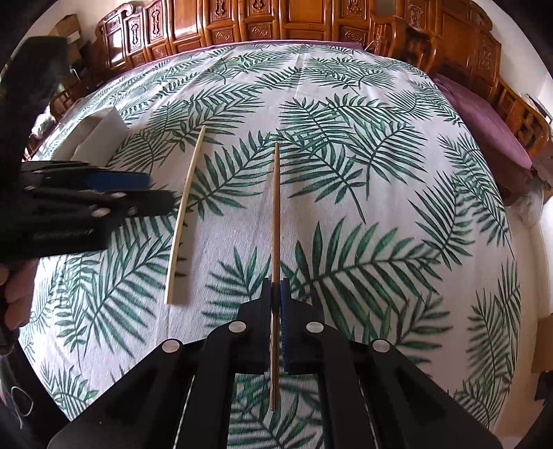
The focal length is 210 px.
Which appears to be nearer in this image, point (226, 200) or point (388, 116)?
point (226, 200)

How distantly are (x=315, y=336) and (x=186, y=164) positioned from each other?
193 millimetres

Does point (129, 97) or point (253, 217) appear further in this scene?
point (129, 97)

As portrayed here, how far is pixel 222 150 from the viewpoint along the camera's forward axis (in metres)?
0.20

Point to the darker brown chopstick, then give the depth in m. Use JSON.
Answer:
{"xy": [274, 206], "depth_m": 0.154}

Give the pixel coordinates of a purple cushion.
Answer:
[484,117]

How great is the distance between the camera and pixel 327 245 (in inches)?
5.75

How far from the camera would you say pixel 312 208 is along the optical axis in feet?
0.52

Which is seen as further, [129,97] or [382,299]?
[129,97]

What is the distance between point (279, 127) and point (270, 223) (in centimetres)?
11.6

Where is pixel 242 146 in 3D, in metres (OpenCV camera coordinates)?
(-0.032, -0.086, 0.196)

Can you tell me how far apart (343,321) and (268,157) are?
0.15 meters

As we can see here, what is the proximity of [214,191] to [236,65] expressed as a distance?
32.5 centimetres

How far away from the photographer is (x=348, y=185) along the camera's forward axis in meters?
0.17

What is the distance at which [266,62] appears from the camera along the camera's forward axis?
31.1 centimetres

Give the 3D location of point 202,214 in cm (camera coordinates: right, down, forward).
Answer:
(-5.9, -1.5, 16.4)

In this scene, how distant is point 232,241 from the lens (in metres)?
0.15

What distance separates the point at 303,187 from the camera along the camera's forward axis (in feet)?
0.55

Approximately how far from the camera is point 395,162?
0.18 meters
